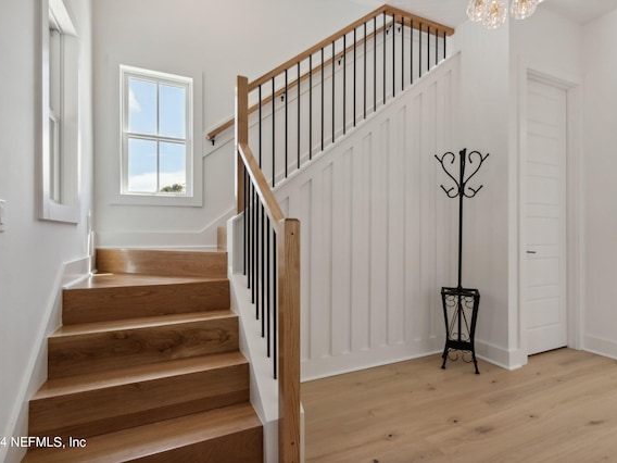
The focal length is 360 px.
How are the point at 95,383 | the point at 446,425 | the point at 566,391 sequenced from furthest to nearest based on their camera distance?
the point at 566,391
the point at 446,425
the point at 95,383

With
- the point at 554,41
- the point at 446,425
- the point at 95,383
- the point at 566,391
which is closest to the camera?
the point at 95,383

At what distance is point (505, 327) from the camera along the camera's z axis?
9.75 ft

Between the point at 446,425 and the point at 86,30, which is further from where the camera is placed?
the point at 86,30

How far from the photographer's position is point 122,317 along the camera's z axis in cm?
218

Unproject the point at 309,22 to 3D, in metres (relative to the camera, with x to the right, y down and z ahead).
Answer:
(0.01, -2.30, 3.94)

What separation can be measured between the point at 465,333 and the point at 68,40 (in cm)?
399

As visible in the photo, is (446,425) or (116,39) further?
(116,39)

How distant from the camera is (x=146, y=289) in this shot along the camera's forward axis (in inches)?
88.4

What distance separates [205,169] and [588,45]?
389 centimetres

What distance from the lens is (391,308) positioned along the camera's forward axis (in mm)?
3118

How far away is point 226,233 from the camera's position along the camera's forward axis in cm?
285

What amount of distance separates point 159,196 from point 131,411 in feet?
7.15

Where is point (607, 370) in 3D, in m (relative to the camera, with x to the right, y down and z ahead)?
(2.47, 1.14, 2.91)

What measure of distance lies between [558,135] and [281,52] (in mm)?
2916

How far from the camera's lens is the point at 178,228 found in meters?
3.52

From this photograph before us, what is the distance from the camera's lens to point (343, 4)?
4.09m

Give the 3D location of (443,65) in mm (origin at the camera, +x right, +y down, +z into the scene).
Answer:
(1286, -1573, 3373)

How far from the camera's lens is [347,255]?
2938mm

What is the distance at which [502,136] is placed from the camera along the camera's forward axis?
119 inches

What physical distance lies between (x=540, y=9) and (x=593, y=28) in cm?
63

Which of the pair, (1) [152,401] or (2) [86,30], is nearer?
(1) [152,401]

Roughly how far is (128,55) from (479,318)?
401 cm
